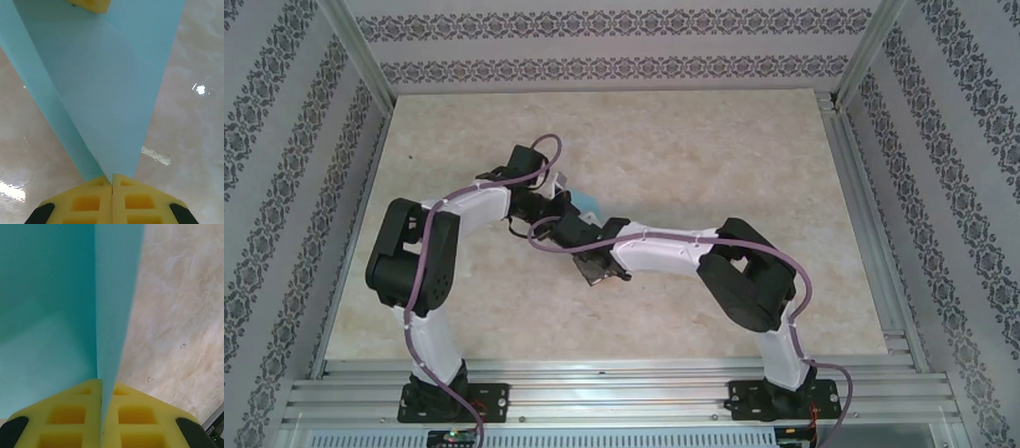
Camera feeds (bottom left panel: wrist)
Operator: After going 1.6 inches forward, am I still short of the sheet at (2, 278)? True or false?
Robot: False
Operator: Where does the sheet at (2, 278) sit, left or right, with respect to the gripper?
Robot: Left!
